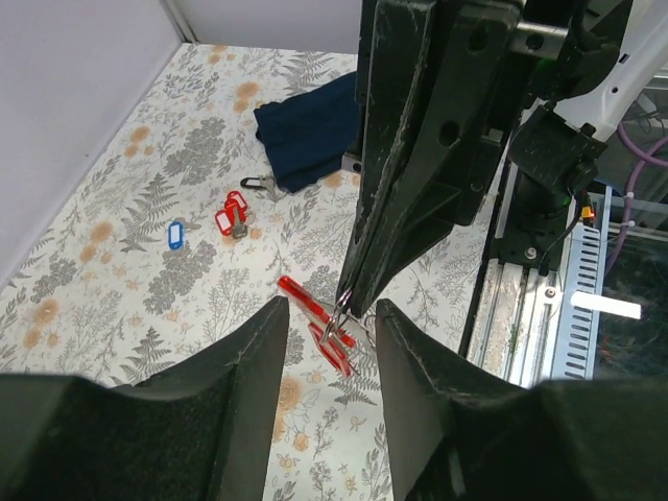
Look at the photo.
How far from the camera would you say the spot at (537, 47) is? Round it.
roughly 15 cm
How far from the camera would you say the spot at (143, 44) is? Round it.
roughly 82 cm
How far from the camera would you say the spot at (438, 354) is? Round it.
roughly 9 cm
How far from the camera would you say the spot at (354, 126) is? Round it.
roughly 64 cm
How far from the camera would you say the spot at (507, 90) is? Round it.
roughly 18 cm
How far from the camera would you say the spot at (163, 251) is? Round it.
roughly 63 cm
